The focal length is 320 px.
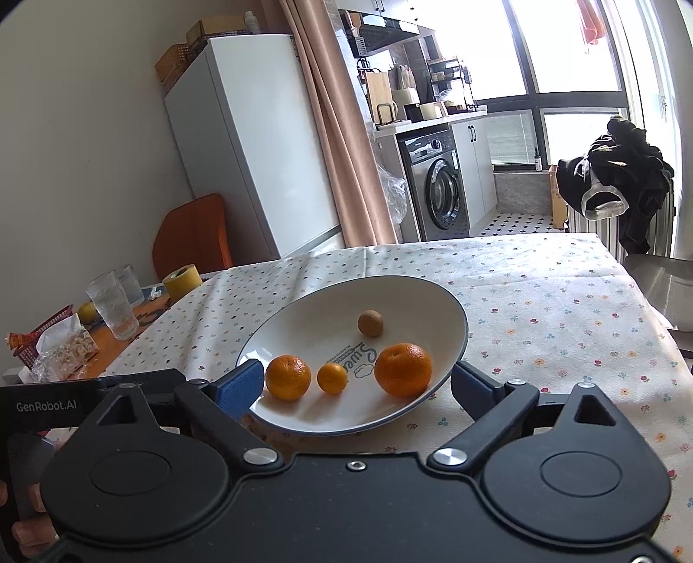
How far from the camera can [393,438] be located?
211mm

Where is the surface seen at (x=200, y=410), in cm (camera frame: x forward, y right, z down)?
(7.2, -4.0, 3.2)

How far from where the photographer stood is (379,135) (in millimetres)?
1505

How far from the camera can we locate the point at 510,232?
218.3cm

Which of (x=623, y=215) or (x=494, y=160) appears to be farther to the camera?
(x=494, y=160)

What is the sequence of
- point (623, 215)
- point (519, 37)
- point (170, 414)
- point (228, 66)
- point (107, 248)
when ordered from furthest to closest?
point (519, 37) → point (107, 248) → point (228, 66) → point (623, 215) → point (170, 414)

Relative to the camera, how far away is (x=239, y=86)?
0.899 metres

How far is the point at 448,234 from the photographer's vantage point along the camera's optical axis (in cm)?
193.7

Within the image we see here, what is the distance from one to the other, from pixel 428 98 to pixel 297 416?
9.514ft

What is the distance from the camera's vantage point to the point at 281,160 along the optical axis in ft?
3.543

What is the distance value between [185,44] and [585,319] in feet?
5.122

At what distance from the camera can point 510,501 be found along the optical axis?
41 mm

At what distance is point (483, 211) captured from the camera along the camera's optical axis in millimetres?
2340

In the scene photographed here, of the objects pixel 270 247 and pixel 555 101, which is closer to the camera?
pixel 270 247

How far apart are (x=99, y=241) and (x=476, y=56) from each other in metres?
2.939

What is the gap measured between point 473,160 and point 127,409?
248.0 cm

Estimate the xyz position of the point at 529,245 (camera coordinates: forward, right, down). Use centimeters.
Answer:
(41.2, 24.7, -5.8)

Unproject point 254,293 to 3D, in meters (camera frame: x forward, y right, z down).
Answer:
(0.513, -0.167, 0.013)

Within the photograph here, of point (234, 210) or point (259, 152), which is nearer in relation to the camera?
point (259, 152)

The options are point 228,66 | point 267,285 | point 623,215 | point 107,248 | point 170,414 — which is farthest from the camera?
point 107,248

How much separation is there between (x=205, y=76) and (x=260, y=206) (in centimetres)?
54.3

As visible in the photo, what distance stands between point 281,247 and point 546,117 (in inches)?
92.41

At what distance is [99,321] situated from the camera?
2.132 ft
